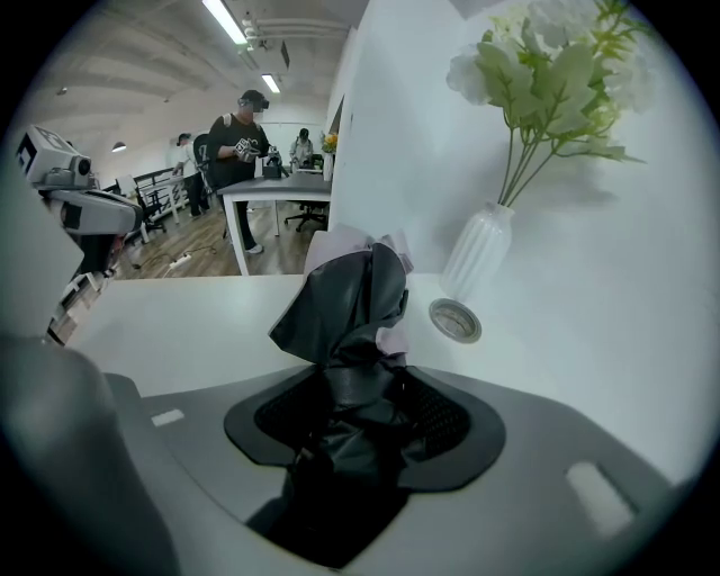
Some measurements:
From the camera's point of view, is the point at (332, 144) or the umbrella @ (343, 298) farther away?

The point at (332, 144) lies farther out.

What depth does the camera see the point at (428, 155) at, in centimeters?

It's 28.8 centimeters away.

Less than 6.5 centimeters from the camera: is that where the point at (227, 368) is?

no

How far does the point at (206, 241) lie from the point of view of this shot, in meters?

The depth is 1.756 meters.

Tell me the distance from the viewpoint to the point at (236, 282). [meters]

Roughly 0.175 meters from the viewpoint.

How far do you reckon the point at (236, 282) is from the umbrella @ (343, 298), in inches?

I'd say 6.0 inches.

